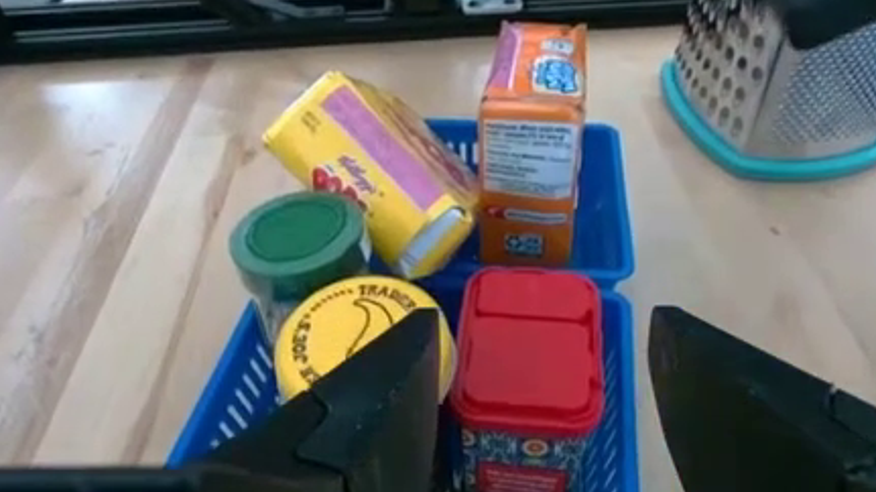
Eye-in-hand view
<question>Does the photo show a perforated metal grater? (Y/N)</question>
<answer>Y</answer>
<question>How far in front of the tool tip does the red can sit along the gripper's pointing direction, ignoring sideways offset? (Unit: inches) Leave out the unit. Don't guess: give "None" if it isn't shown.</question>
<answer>2.8</answer>
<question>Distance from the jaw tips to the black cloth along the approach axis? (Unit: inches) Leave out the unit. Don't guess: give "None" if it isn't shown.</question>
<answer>None</answer>
